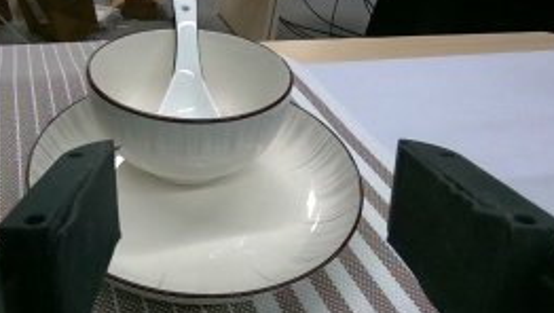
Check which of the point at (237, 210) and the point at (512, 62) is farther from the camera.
point at (512, 62)
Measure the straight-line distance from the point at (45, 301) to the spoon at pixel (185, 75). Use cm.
22.9
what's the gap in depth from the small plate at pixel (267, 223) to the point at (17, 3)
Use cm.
148.1
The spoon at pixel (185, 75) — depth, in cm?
28.2
